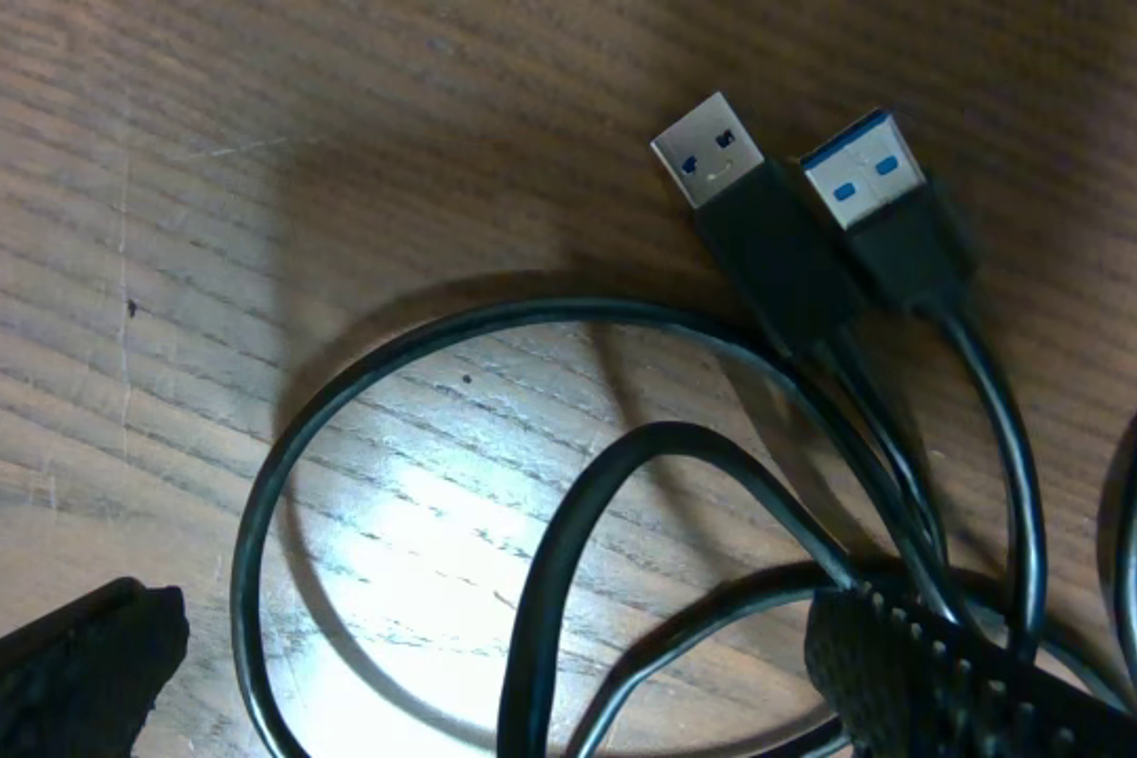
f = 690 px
### So how long's the USB plug at (x=767, y=241)?
a: 161 millimetres
b: 81 millimetres
c: 41 millimetres
c: 41 millimetres

### Jaw opening for the USB plug at (x=767, y=241)?
14 millimetres.

### From this vantage point, how far off is the USB plug at (x=767, y=241)?
a: 102 millimetres
b: 48 millimetres
a: 102 millimetres

